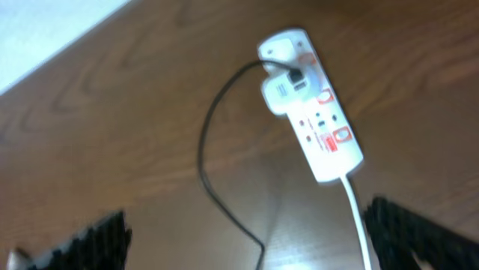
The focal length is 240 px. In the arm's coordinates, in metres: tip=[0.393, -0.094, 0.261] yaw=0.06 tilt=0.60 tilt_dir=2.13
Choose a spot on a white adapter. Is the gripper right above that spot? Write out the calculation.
White adapter: at (301, 98)
Going straight down, the gripper lands at: (296, 174)
Gap right in the image ≈ 0.014 m
Gap up in the image ≈ 0.094 m
Image right, in the arm's axes = (cos(yaw), sin(yaw)) = (cos(0.06), sin(0.06)) = (0.998, 0.060)
Image up, in the arm's axes = (-sin(yaw), cos(yaw)) = (-0.060, 0.998)
Move = gap right * image right + gap up * image up = 0.014 * (0.998, 0.060) + 0.094 * (-0.060, 0.998) = (0.008, 0.095) m
New position = tip + move = (0.393, -0.094) + (0.008, 0.095) = (0.401, 0.001) m
Length of the move = sqrt(0.008^2 + 0.095^2) = 0.095 m
Lined up (within 0.02 m)? 0.095 >= 0.02, so no
